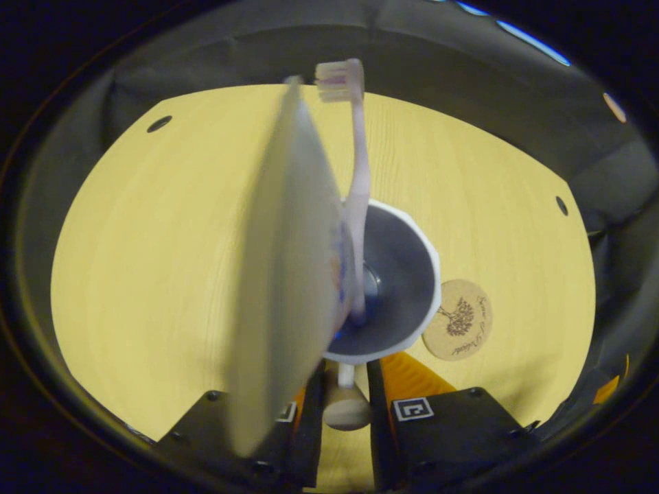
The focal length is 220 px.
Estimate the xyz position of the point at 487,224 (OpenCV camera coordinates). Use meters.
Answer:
(0.219, -0.039, 0.247)

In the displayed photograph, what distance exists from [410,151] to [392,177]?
7.4 centimetres

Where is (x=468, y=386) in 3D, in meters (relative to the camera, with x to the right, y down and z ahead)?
(0.158, 0.185, 0.166)

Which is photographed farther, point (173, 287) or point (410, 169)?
point (410, 169)

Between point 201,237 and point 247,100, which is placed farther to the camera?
point 247,100

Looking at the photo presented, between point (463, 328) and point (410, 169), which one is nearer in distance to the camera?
point (463, 328)

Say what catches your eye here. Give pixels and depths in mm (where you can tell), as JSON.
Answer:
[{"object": "round cork coaster", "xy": [457, 319], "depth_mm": 196}, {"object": "blurred toothpaste tube", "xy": [284, 274]}, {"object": "white cup", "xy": [432, 274]}, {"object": "pale pink toothbrush", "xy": [356, 192]}]

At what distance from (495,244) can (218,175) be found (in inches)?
14.85

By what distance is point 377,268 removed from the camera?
0.149m

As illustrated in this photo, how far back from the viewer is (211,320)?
17.9 cm

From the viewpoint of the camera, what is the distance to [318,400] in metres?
0.077

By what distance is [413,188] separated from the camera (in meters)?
0.254

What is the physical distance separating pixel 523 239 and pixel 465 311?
0.189 meters

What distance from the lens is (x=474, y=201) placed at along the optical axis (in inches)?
10.19

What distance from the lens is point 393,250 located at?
12.7 cm

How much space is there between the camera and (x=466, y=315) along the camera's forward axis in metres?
0.199

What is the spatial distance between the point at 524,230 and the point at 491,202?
0.085 meters

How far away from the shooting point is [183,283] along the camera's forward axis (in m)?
0.189
